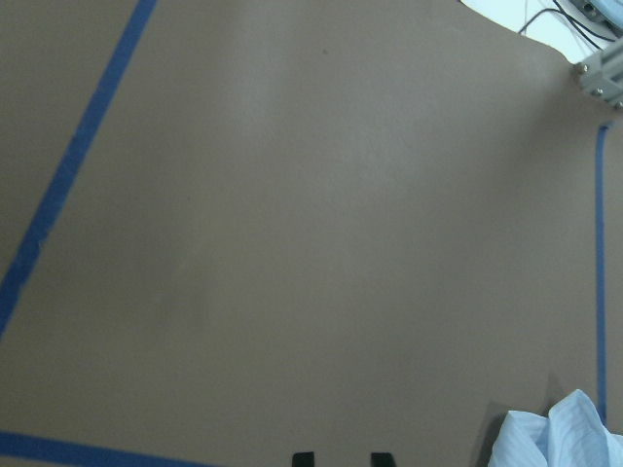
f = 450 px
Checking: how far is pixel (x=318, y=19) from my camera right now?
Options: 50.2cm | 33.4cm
33.4cm
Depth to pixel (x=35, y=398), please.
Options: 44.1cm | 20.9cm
20.9cm
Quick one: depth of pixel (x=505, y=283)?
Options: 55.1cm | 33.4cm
33.4cm
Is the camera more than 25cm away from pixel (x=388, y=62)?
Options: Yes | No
Yes
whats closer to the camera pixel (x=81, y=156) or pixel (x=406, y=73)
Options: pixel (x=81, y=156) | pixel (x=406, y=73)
pixel (x=81, y=156)
